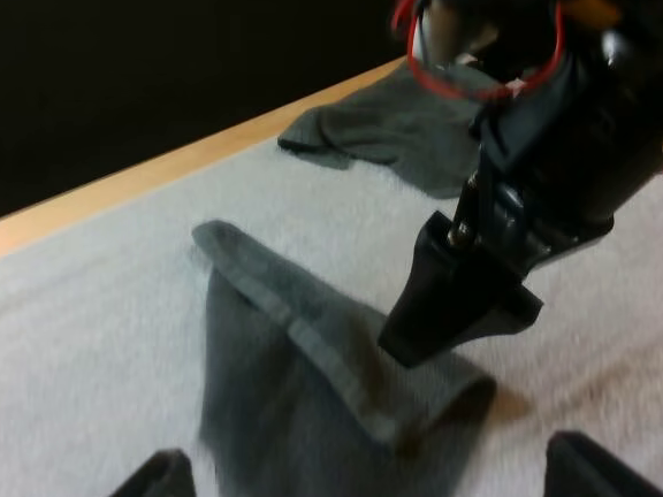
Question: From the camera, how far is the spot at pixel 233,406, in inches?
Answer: Estimated at 16.1 inches.

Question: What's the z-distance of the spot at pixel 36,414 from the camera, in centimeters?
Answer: Depth: 40.8 centimeters.

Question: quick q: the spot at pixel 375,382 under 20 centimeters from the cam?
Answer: no

